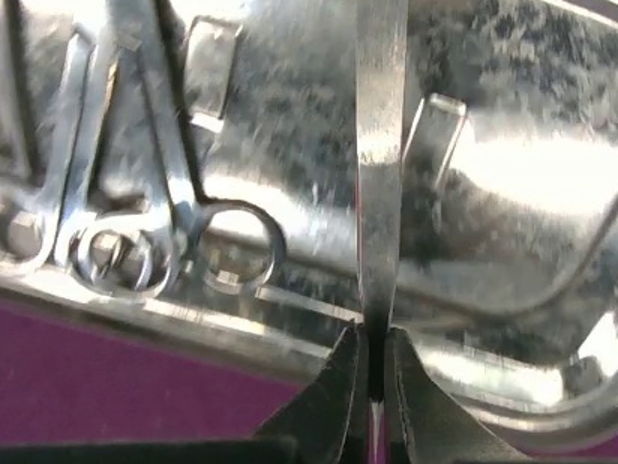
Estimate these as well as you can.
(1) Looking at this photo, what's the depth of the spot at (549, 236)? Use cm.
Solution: 16.2 cm
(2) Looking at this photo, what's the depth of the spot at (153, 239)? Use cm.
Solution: 17.8 cm
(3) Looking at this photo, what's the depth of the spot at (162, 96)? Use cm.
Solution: 16.0 cm
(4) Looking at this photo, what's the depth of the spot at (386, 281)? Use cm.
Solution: 13.4 cm
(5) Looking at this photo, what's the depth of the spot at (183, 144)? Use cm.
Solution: 16.5 cm
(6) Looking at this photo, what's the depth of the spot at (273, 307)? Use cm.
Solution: 18.3 cm
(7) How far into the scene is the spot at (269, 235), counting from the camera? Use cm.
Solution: 17.3 cm
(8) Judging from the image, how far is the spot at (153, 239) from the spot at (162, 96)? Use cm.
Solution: 4.2 cm
